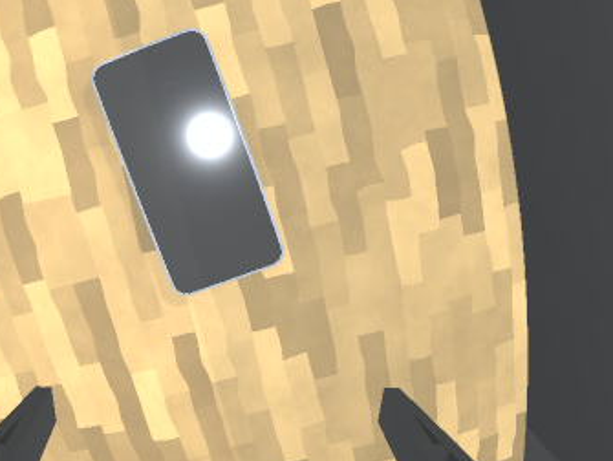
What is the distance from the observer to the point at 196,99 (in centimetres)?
29.7

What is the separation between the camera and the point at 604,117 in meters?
0.592

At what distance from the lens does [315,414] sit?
0.363 meters

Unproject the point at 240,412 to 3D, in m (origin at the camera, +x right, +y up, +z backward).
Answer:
(-0.045, -0.131, -0.353)

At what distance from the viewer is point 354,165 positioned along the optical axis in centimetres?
33.0

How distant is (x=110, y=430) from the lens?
34.0 cm

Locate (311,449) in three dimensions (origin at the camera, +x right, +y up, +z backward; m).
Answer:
(0.009, -0.166, -0.370)

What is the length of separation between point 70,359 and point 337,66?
26.8 cm

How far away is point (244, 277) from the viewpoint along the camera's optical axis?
33.2 cm

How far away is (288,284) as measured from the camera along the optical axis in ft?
1.110

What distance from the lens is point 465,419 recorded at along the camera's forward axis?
38.8cm

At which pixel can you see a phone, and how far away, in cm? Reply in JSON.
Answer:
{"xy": [187, 161], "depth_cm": 30.3}
